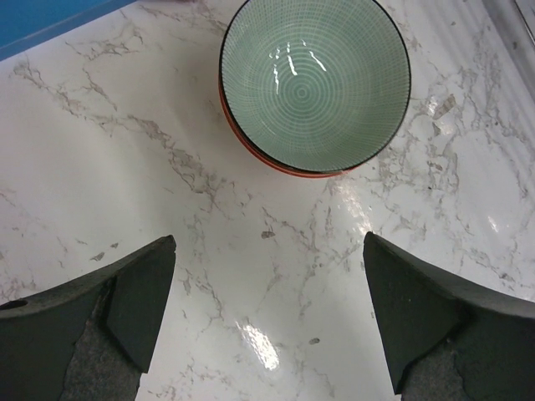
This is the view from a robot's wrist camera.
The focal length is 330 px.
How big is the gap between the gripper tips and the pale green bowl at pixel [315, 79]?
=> About 0.134 m from the pale green bowl.
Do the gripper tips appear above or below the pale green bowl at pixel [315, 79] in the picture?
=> The gripper tips appear below the pale green bowl at pixel [315, 79] in the picture.
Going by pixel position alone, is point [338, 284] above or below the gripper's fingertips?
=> In the 2D image, point [338, 284] is below the gripper's fingertips.
